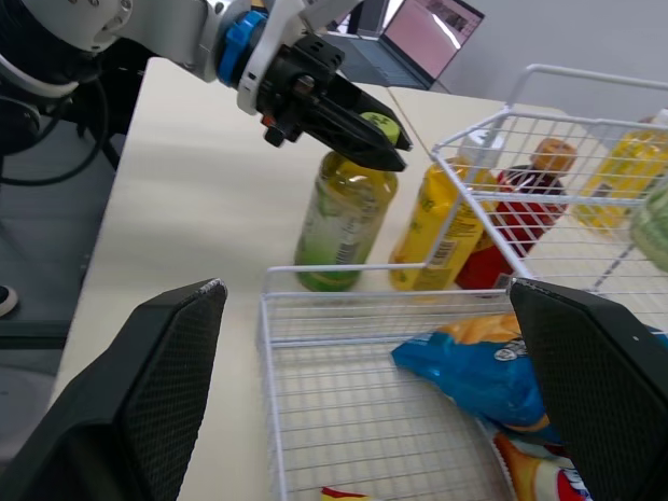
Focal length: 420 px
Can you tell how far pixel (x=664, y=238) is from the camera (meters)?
0.229 meters

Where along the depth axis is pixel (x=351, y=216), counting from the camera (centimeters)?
30.4 centimeters

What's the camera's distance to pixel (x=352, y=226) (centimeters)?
30.9 centimeters

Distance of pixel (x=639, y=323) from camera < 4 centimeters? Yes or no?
No

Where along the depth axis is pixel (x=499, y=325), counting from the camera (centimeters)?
25.0 centimeters

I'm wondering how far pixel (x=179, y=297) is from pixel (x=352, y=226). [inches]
9.2 inches

